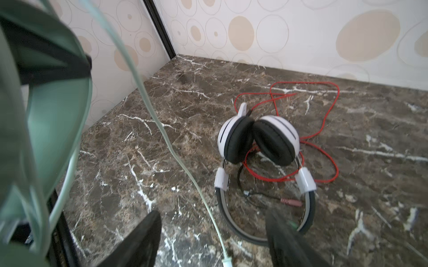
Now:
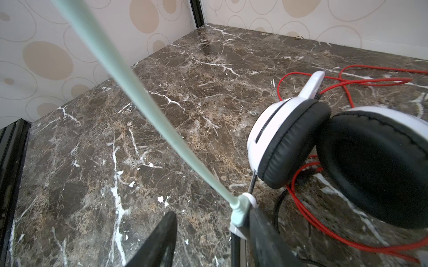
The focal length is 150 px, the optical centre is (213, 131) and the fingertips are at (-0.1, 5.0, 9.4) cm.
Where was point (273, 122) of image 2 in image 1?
[225, 131]
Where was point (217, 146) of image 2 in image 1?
[202, 149]
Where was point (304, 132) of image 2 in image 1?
[239, 133]
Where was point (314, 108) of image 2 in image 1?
[242, 121]
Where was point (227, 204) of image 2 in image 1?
[213, 180]
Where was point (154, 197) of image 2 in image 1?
[169, 188]
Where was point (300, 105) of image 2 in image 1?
[236, 121]
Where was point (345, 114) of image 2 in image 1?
[257, 121]
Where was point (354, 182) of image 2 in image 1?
[271, 151]
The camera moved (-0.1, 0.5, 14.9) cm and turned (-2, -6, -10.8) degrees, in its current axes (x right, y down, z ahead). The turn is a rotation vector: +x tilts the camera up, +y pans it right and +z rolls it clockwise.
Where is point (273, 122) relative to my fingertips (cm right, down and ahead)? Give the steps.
Match in image 1: (225, 131)
Lens distortion: small
With the camera's turn undone = (225, 131) rotated by (2, 6, 10.8) degrees = (241, 130)
Parallax in x = 241 - 273 = -32 px
Pixels from centre = 241 - 213 = 28 px
Depth = (focal length * move right - pixels from centre * move ahead) / parallax = (150 * (-0.1) - 28 * 14.9) / (-32) = (-15 - 417.2) / (-32) = -432.2 / (-32) = 13.5 cm
Right of the camera = (x - centre x) * depth / focal length = (273 - 213) * 13.5 / 150 = 5.4 cm
Down from the camera = (y - centre y) * depth / focal length = (122 - 131) * 13.5 / 150 = -0.8 cm
Offset = (right, down, depth) - fingertips = (5.4, -0.8, 13.5) - (-0.1, 5.0, 9.4) = (5.5, -5.8, 4.1) cm
Between the fingers? no
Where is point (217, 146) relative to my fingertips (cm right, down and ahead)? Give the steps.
Match in image 1: (202, 149)
Lens distortion: small
With the camera's turn undone = (202, 149) rotated by (2, 6, 10.8) degrees = (215, 143)
Parallax in y = 143 - 146 = -3 px, too small to triangulate
Depth: about 25.4 cm
Right of the camera = (x - centre x) * depth / focal length = (217 - 213) * 25.4 / 150 = 0.7 cm
Down from the camera = (y - centre y) * depth / focal length = (146 - 131) * 25.4 / 150 = 2.5 cm
Offset = (right, down, depth) - fingertips = (0.7, 2.5, 25.4) - (-0.1, 5.0, 9.4) = (0.8, -2.5, 16.0) cm
Between the fingers? no
